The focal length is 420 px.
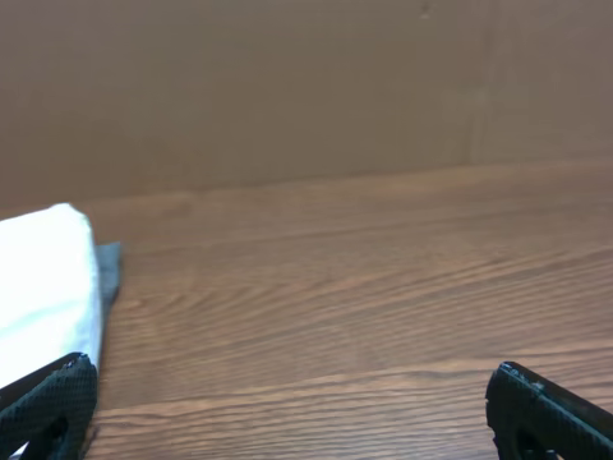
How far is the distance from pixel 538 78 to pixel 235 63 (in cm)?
44.0

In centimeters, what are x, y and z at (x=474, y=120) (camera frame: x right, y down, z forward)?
(25.3, -16.5, 63.2)

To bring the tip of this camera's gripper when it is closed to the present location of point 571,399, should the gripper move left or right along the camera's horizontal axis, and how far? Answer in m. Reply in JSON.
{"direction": "right", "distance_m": 0.050}

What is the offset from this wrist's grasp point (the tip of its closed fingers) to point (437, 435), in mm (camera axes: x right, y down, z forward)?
(87, 97, 170)

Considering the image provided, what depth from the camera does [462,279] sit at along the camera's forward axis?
407 mm

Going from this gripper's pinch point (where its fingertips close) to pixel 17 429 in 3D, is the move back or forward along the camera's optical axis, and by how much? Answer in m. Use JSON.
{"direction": "back", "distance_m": 0.027}

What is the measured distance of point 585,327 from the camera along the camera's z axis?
0.346 m

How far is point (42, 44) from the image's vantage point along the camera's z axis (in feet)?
1.559

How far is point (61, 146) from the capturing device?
0.541 m

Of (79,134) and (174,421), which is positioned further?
(79,134)

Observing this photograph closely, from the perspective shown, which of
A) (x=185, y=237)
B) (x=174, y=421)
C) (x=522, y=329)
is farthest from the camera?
(x=185, y=237)

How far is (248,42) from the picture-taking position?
515mm

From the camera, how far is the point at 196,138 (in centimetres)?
56.8

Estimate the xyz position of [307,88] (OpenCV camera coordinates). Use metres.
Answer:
(0.001, -0.190, 0.559)

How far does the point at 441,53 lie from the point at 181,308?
47.3cm

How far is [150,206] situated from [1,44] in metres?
0.250

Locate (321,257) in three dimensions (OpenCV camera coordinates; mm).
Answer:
(15, 29, 446)

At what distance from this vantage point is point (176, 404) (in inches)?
11.32

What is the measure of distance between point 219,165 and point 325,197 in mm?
160

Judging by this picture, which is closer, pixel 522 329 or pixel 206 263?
pixel 522 329

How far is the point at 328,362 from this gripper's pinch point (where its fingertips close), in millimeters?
235

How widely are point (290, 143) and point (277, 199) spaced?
0.285 ft

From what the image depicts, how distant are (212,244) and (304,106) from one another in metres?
0.235

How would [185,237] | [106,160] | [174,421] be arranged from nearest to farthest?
[174,421] < [185,237] < [106,160]

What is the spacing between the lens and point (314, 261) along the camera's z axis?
17.29 inches

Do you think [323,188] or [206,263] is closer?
[206,263]

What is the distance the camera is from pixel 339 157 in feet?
2.037
